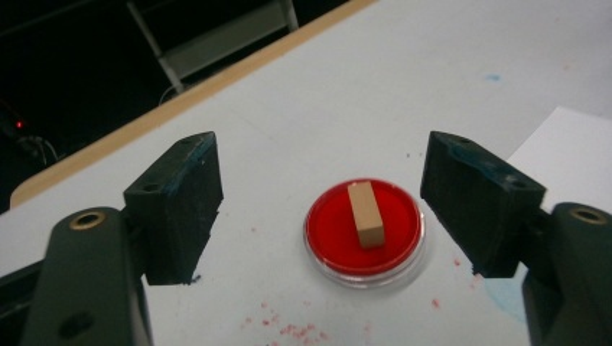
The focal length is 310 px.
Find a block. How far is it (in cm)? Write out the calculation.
Pixel: (364, 215)
Edge pixels: (358, 182), (374, 246)
Apparent size = sqrt((374 - 358)^2 + (246 - 182)^2) = 66 px
True size: about 4.1 cm
Depth = focal length * true size / apparent size = 310 * 4.1 / 66 = 19.3 cm
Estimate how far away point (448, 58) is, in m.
0.34
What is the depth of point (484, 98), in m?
0.28
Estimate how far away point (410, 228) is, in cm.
19.7
